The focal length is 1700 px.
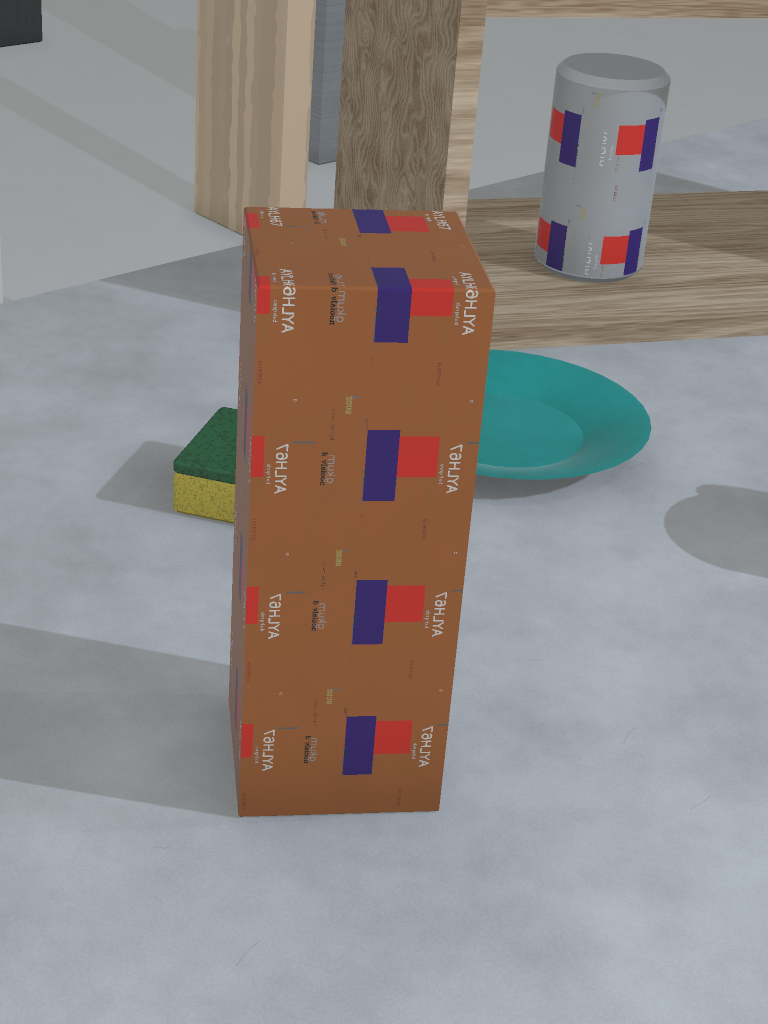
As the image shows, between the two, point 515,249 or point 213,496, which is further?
point 515,249

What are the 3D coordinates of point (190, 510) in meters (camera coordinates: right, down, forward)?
(-0.087, -0.001, 0.762)

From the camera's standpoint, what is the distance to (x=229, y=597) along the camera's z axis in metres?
0.708

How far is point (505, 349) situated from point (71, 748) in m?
0.422

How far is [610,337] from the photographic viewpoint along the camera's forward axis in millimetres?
967

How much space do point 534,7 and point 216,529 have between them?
0.319 meters

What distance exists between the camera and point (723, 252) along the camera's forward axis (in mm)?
1076

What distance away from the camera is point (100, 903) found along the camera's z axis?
0.545 metres

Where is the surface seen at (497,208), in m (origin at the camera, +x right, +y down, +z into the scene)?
(0.075, -0.200, 1.119)

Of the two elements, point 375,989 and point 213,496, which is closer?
point 375,989

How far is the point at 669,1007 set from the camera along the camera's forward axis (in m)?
0.523

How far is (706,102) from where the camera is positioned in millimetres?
3878

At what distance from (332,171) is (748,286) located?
2313 mm

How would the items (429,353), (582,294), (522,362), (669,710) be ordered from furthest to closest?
1. (582,294)
2. (522,362)
3. (669,710)
4. (429,353)

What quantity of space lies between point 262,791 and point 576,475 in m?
0.273

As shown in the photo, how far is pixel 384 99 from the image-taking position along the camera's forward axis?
3.219 ft

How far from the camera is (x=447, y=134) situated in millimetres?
881
